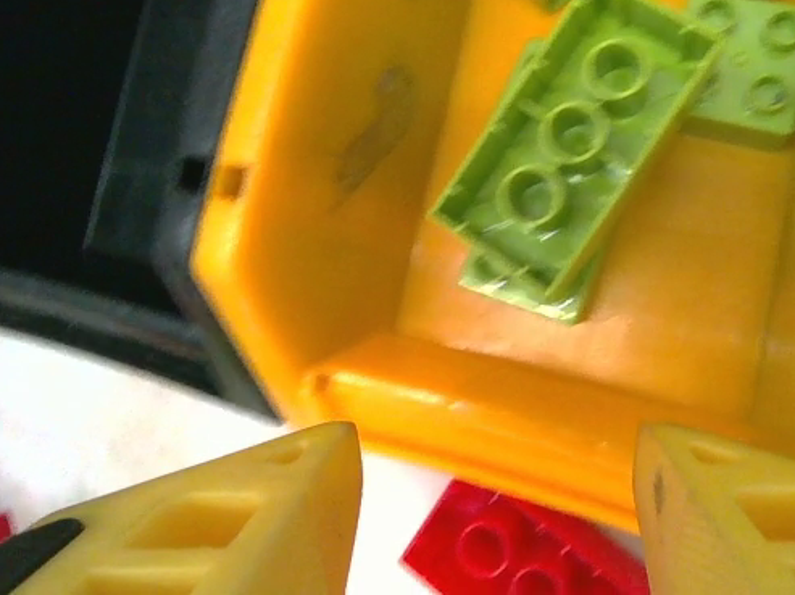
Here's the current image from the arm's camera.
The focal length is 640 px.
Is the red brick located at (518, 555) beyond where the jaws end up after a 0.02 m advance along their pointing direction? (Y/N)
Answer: Y.
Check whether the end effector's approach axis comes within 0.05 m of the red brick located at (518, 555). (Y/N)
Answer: N.
